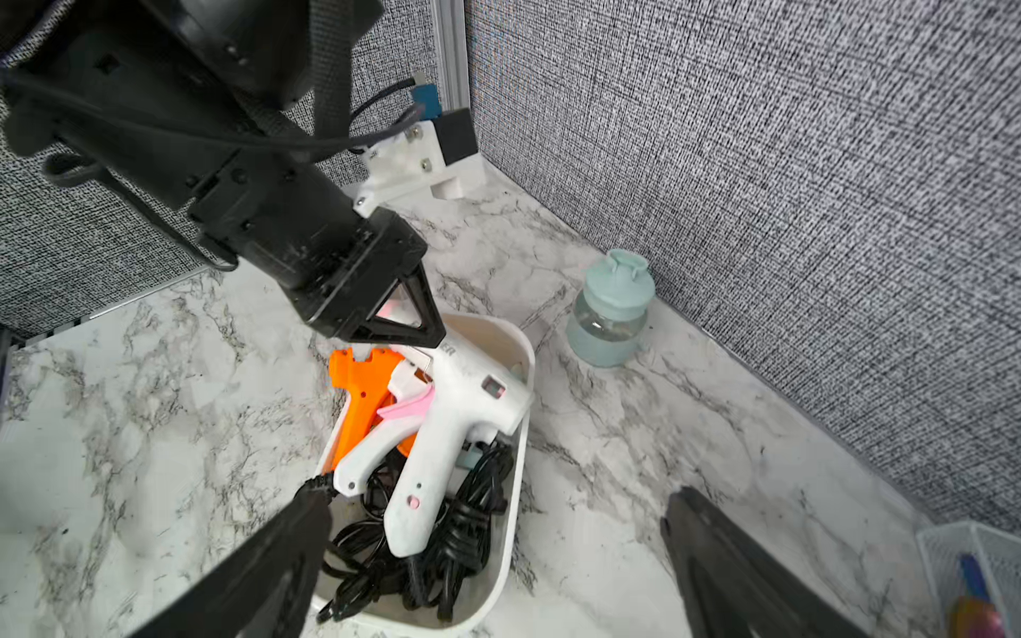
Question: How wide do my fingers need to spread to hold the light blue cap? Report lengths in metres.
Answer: 0.064 metres

